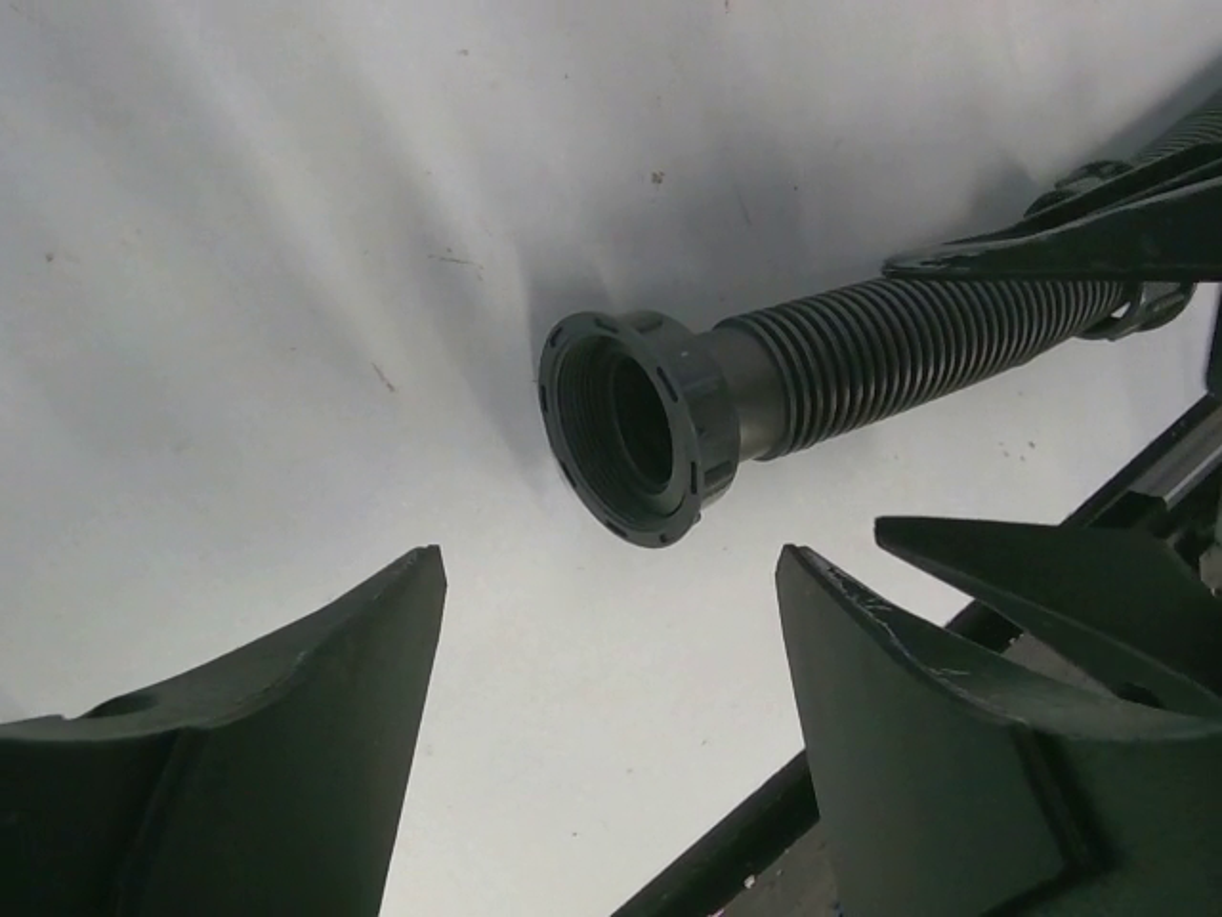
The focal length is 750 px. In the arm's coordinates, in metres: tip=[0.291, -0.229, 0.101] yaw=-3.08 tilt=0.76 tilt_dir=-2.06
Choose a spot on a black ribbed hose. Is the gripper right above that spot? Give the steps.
Black ribbed hose: pixel (757, 383)
Spot straight below the gripper: (483, 456)
Gap right in the picture ≈ 0.063 m
Gap up in the picture ≈ 0.024 m
Picture right, in the arm's axes = (cos(yaw), sin(yaw)) = (cos(-3.08), sin(-3.08)) = (-0.998, -0.062)
Picture up, in the arm's axes = (-sin(yaw), cos(yaw)) = (0.062, -0.998)
Move = gap right × picture right + gap up × picture up = 0.063 × (-0.998, -0.062) + 0.024 × (0.062, -0.998) = (-0.061, -0.028) m
Goal = tip + move = (0.291, -0.229) + (-0.061, -0.028) = (0.230, -0.257) m
Distance to move = √((-0.061)² + (-0.028)²) = 0.067 m
Lined up (within 0.02 m)? 0.067 ≥ 0.02, so no
